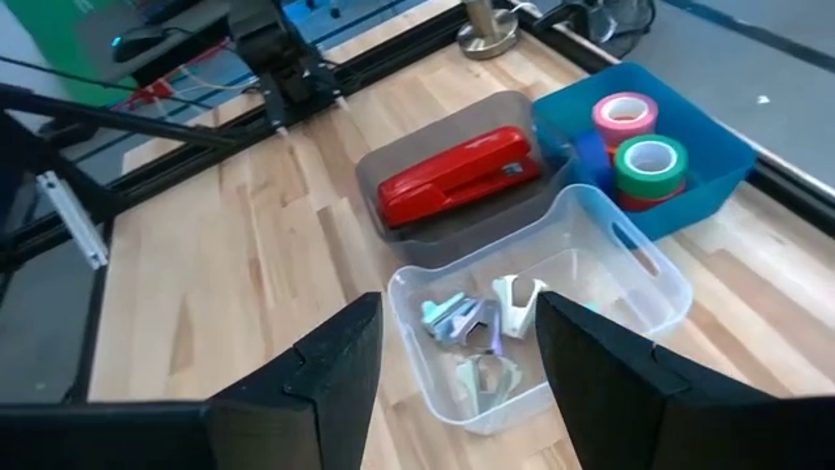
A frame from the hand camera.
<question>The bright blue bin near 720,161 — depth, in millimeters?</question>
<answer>375 millimeters</answer>
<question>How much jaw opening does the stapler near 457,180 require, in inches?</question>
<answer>2.4 inches</answer>
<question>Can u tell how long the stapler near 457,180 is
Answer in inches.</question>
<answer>6.8 inches</answer>
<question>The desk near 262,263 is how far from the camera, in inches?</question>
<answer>20.7 inches</answer>
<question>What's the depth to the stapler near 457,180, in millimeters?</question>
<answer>442 millimeters</answer>
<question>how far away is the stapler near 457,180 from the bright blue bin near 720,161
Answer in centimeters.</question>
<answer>24.2 centimeters</answer>
